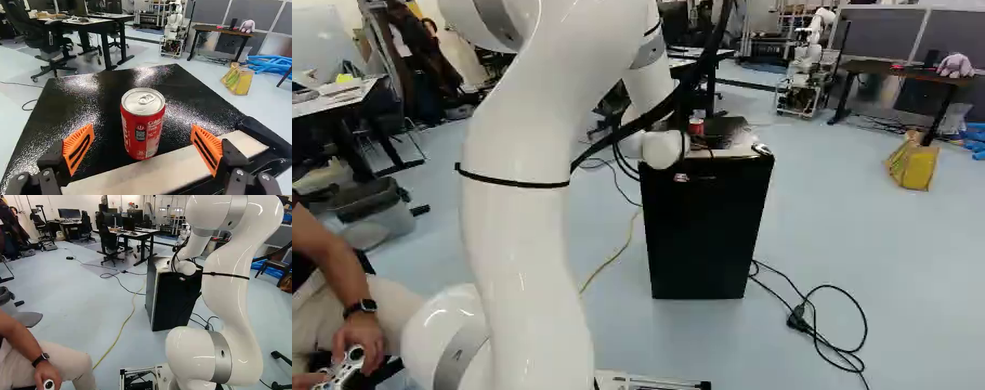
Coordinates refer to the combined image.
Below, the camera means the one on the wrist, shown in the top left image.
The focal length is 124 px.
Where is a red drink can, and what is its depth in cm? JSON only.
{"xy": [142, 121], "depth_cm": 14.1}
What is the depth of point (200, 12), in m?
2.717
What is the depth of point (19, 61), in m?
2.371
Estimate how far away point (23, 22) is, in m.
1.319
